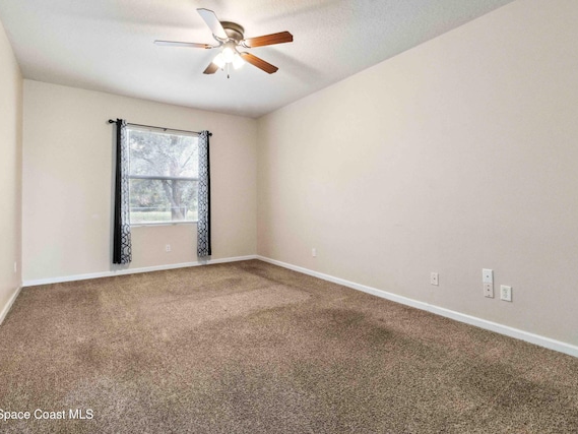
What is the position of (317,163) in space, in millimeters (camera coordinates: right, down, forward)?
(384, -737, 4131)

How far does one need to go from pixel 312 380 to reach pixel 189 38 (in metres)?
2.97

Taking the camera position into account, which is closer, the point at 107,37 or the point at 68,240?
the point at 107,37

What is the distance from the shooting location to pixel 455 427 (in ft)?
4.43

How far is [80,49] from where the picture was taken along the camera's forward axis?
2.90m

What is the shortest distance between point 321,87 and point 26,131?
3708mm

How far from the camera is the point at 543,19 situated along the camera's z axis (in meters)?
2.14

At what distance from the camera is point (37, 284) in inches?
143

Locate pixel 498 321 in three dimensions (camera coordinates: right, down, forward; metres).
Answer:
(1.63, 0.82, 2.40)

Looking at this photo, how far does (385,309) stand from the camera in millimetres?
2902

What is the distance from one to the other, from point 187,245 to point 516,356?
420 centimetres

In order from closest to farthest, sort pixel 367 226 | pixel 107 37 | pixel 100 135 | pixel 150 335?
pixel 150 335 < pixel 107 37 < pixel 367 226 < pixel 100 135

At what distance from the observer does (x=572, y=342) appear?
2.06m

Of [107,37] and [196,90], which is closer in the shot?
[107,37]

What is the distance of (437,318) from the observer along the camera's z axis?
8.80 ft

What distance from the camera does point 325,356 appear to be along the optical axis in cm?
197

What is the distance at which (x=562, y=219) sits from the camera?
6.85ft

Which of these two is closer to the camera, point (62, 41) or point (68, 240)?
point (62, 41)

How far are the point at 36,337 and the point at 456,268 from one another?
341cm

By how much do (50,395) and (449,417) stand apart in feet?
6.48

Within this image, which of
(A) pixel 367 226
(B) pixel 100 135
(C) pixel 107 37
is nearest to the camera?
(C) pixel 107 37

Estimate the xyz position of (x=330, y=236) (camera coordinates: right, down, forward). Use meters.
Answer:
(0.54, 0.25, 3.95)

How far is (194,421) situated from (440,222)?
2.46 meters
